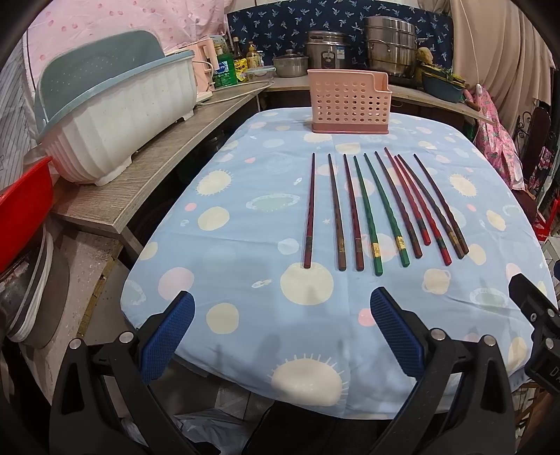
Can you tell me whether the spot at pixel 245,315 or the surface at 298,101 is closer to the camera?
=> the spot at pixel 245,315
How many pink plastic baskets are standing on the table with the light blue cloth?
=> There is one pink plastic basket on the table.
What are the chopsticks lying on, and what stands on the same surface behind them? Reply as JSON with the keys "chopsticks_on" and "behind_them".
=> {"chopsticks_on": "table with a light blue spotted cloth", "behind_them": "pink plastic basket"}
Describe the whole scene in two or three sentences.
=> A table with a light blue, spotted cloth stands in the middle of a cluttered room, with a row of chopsticks and a plastic basket on it. Wooden surfaces along the left and back hold tubs, metal pots and other kitchen items. Curtains and patterned fabric hang behind them, and dark gripper parts show at the edges of the picture.
